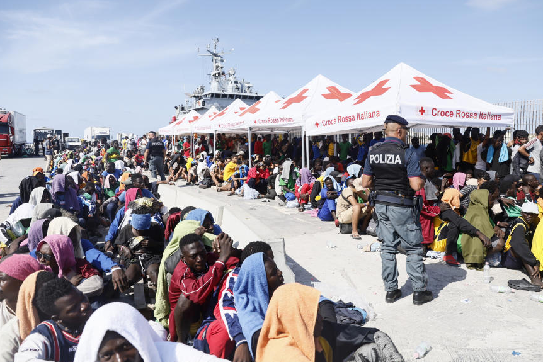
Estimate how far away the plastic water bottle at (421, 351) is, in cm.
291.4
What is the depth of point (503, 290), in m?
3.975
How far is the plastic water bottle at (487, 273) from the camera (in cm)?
446.1
